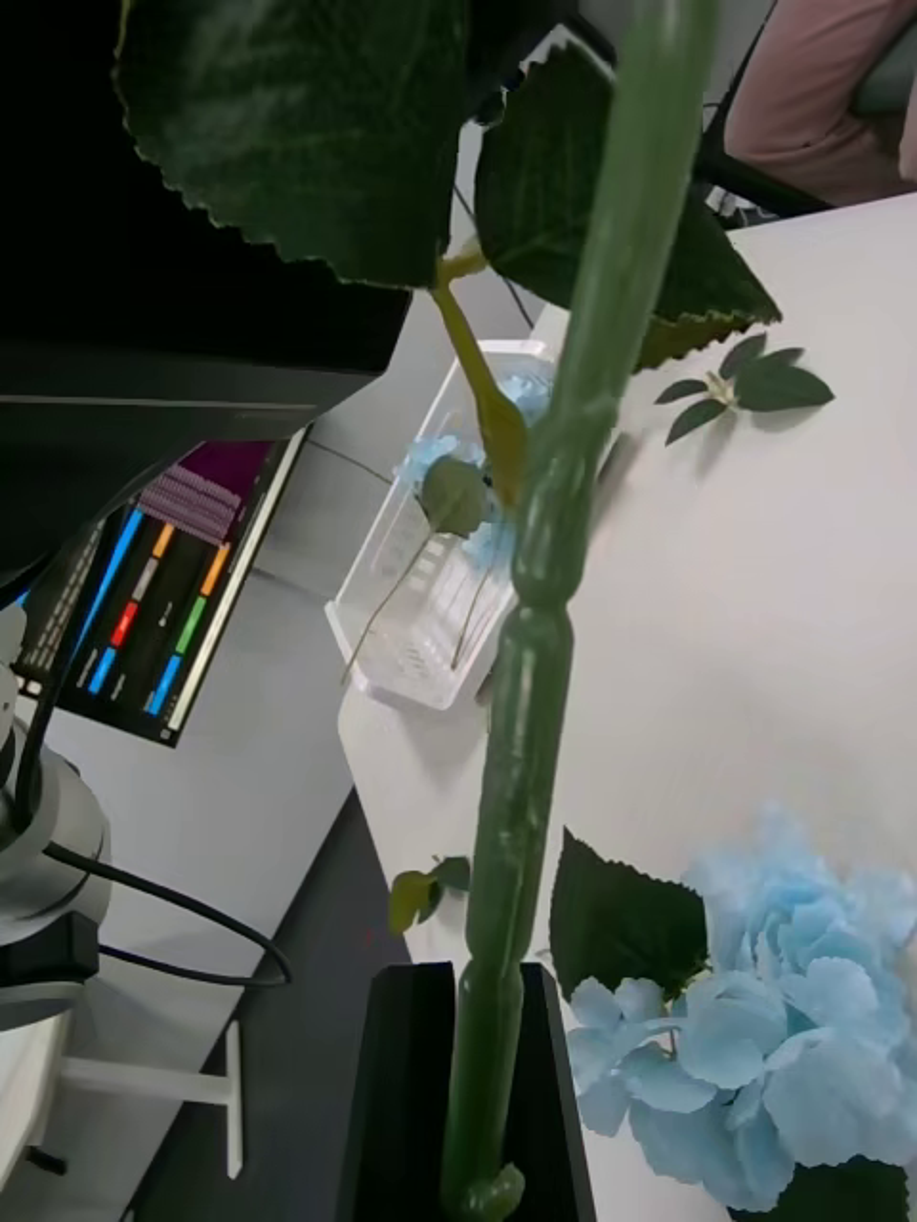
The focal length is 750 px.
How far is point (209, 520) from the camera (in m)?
2.045
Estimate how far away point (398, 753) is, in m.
0.887
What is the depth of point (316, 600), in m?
2.589
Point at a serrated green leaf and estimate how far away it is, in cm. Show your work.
Position in the image: (610, 923)
Endpoints: (551, 914), (703, 914)
Apparent span = 703 − 551 = 152 px
Real span ≈ 7.3 cm
Distance from the camera = focal length × real span ÷ apparent span = 750 × 7.3 ÷ 152 = 36.0 cm
